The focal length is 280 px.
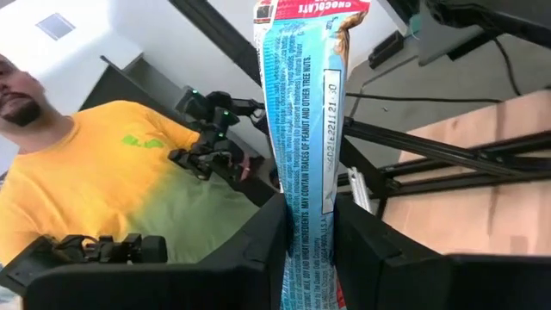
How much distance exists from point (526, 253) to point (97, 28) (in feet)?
11.300

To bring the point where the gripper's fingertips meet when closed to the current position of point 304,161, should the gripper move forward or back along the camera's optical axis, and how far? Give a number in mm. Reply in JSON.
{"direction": "back", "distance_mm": 21}

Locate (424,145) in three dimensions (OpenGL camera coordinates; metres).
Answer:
(0.220, 0.015, -0.425)

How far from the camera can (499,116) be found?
0.485 metres

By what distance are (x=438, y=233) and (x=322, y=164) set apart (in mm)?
438

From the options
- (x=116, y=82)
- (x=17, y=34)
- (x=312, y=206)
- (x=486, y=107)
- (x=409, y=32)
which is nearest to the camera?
(x=312, y=206)

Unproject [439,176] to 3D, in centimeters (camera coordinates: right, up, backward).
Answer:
(28.2, -3.9, -48.9)

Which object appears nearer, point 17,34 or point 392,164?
point 392,164

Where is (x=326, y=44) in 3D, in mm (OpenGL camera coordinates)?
(14, 32, -81)

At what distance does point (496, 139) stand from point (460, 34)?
32.0cm

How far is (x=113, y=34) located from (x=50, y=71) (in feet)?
2.264

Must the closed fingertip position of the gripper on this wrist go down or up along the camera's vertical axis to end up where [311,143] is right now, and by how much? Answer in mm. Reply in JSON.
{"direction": "up", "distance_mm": 22}

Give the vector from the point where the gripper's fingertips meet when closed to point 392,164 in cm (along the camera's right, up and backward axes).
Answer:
(22.9, -0.1, -48.6)

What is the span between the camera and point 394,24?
10.606 feet

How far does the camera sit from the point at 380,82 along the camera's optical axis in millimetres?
2882

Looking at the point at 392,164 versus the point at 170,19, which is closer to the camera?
the point at 392,164

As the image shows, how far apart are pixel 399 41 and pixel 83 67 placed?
328.2 centimetres

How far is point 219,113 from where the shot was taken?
0.616m

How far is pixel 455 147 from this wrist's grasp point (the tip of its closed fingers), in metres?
0.394

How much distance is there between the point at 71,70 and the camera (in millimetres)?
2502

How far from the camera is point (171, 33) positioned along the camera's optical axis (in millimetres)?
2786

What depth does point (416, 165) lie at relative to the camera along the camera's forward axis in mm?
541

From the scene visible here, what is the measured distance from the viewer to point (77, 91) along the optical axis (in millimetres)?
2479

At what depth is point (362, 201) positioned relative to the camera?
54.2 cm

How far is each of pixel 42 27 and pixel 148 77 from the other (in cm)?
93.8

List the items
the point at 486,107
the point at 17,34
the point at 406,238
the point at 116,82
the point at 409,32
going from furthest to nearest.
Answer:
1. the point at 409,32
2. the point at 17,34
3. the point at 116,82
4. the point at 486,107
5. the point at 406,238

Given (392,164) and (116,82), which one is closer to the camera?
(392,164)
